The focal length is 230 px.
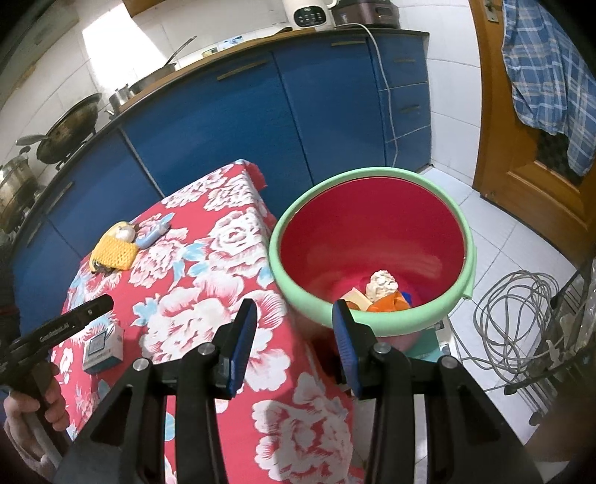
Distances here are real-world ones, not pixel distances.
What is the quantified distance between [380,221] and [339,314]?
298 millimetres

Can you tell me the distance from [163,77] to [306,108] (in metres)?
0.538

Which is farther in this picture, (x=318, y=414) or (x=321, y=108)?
(x=321, y=108)

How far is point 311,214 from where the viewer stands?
34.0 centimetres

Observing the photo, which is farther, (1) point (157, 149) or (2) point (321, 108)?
(2) point (321, 108)

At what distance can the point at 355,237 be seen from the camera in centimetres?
40.2

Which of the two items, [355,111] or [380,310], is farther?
[355,111]

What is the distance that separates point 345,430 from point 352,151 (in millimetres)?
868

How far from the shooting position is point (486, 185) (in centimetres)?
78.2

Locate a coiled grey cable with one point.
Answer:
(517, 324)

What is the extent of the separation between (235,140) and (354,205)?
437 millimetres

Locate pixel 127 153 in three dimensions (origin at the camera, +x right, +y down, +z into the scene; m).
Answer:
(-0.462, -0.254, 0.461)

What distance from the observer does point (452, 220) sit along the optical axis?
242mm

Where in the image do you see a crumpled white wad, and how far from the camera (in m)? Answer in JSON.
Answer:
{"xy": [381, 285], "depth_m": 0.423}

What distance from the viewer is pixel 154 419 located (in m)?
0.047

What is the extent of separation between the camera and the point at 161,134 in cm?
48.4

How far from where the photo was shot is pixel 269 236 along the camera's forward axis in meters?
0.306

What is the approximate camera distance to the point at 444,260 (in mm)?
274

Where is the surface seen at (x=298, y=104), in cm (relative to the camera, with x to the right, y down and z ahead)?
(0.6, -44.5, 61.6)
